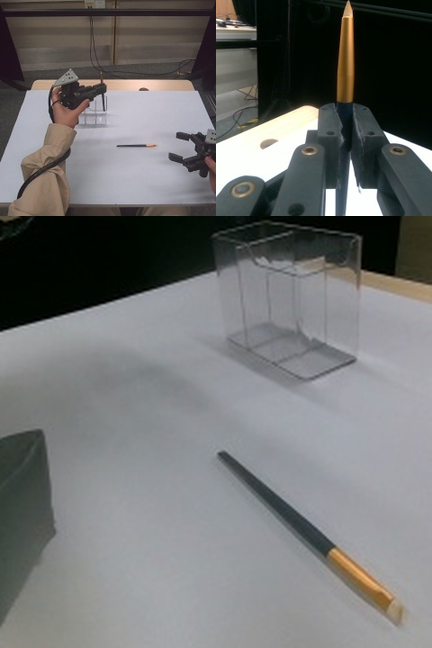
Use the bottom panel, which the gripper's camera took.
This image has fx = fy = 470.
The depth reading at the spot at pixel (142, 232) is 106 cm.
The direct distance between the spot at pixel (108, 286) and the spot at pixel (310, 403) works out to 87 cm.
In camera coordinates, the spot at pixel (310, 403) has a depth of 35 cm.
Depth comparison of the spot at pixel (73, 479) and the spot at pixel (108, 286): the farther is the spot at pixel (108, 286).
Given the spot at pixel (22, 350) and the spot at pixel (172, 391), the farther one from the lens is the spot at pixel (22, 350).
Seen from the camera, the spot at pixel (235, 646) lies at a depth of 20 cm.
